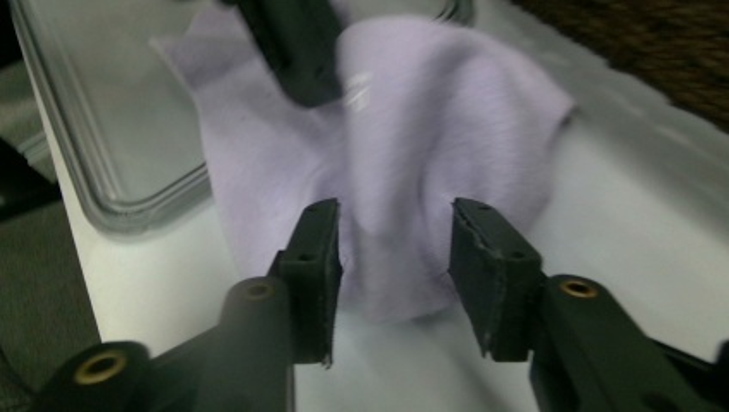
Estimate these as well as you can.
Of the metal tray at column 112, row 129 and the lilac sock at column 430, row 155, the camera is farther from the metal tray.
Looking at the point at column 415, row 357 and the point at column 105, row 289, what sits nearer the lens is the point at column 415, row 357.
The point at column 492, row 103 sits 0.090 m from the camera.
